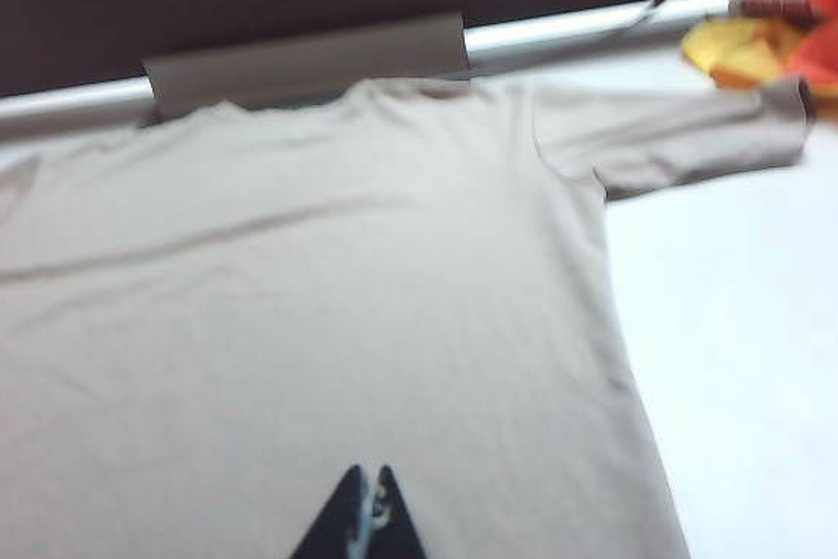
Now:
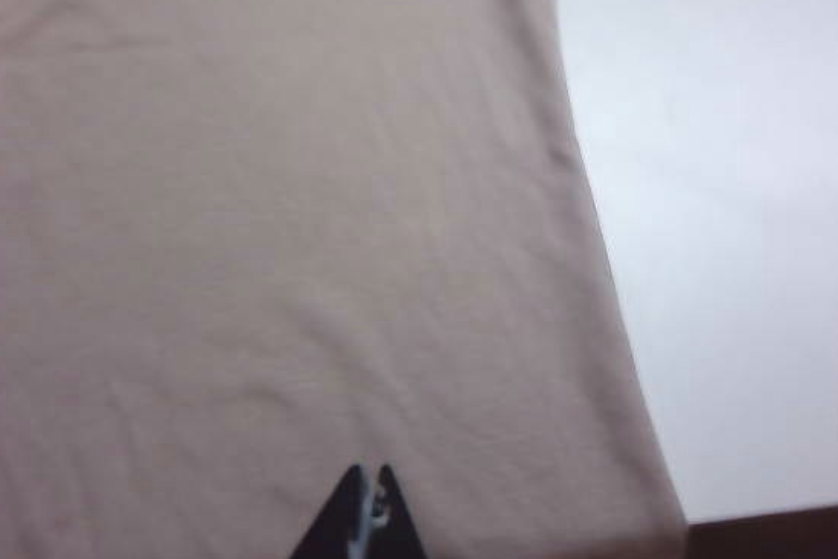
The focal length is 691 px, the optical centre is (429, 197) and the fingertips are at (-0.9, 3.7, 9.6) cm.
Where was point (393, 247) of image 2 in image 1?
[470, 453]
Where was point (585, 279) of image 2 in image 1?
[644, 485]
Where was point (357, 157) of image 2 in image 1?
[441, 381]
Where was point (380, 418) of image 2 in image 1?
out of view
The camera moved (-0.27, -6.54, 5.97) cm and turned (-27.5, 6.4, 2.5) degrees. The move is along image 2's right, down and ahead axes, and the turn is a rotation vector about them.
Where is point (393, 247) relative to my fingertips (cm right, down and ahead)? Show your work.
Same point in image 1: (470, 453)
Lens distortion: small
Without the rotation = (470, 453) rotated by (27.5, -6.4, -2.5) degrees = (395, 110)
Disparity in y = 110 - 247 = -137 px
Pixels from centre = 110 - 197 = -87 px
Depth = (focal length × move down - pixels from centre × move ahead) / disparity = (691 × (-6.54) - (-87) × 5.97) / (-137) = (-4519.14 - (-519.39)) / (-137) = -3999.75 / (-137) = 29.2 cm
Right of the camera = (x - centre x) × depth / focal length = (393 - 429) × 29.2 / 691 = -1.5 cm
Down from the camera = (y - centre y) × depth / focal length = (247 - 197) × 29.2 / 691 = 2.1 cm
Offset = (right, down, depth) - fingertips = (-1.5, 2.1, 29.2) - (-0.9, 3.7, 9.6) = (-0.6, -1.6, 19.6) cm
Between the fingers? no
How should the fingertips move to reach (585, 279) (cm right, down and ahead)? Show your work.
Same point in image 1: (644, 485)
Lens distortion: small
Without the rotation = (644, 485) rotated by (27.5, -6.4, -2.5) degrees = (553, 128)
Disparity in y = 128 - 279 = -151 px
Pixels from centre = 128 - 197 = -69 px
Depth = (focal length × move down - pixels from centre × move ahead) / disparity = (691 × (-6.54) - (-69) × 5.97) / (-151) = (-4519.14 - (-411.93)) / (-151) = -4107.21 / (-151) = 27.2 cm
Right of the camera = (x - centre x) × depth / focal length = (585 - 429) × 27.2 / 691 = 6.1 cm
Down from the camera = (y - centre y) × depth / focal length = (279 - 197) × 27.2 / 691 = 3.2 cm
Offset = (right, down, depth) - fingertips = (6.1, 3.2, 27.2) - (-0.9, 3.7, 9.6) = (7.0, -0.5, 17.6) cm
Between the fingers? no
